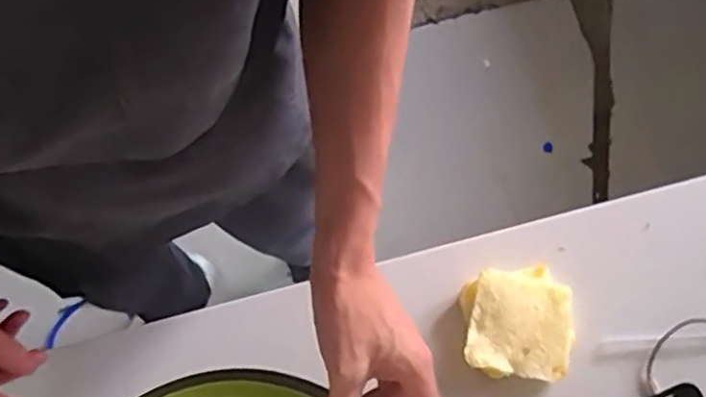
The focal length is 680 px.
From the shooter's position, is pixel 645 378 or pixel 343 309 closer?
pixel 343 309

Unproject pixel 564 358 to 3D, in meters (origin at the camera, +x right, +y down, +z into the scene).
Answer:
(0.190, 0.144, 0.593)

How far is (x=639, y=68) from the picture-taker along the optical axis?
174.6cm

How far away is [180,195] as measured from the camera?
1.722 ft

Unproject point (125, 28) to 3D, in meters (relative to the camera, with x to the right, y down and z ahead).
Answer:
(-0.094, -0.071, 0.302)

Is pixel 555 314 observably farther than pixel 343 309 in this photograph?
Yes

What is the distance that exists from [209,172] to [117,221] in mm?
78

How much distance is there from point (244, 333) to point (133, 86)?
0.420m

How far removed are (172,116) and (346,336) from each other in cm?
18.1

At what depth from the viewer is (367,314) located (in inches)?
18.02

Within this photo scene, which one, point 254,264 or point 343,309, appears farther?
point 254,264

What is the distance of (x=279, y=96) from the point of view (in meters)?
0.503

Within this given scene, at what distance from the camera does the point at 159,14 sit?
298mm

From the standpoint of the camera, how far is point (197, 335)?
27.41 inches

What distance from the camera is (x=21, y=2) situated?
0.939 feet

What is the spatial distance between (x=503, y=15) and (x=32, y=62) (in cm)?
141.5

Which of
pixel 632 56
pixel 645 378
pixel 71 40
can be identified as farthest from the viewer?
pixel 632 56

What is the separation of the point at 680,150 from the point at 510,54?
1.670ft

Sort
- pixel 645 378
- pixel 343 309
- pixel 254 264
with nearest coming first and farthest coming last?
pixel 343 309 → pixel 645 378 → pixel 254 264

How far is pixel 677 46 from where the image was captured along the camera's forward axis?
168.6 centimetres

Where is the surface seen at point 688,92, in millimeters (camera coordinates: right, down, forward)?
(837, -265, 1649)

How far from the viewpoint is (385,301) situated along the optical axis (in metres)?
0.463

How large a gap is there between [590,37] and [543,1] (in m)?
0.138
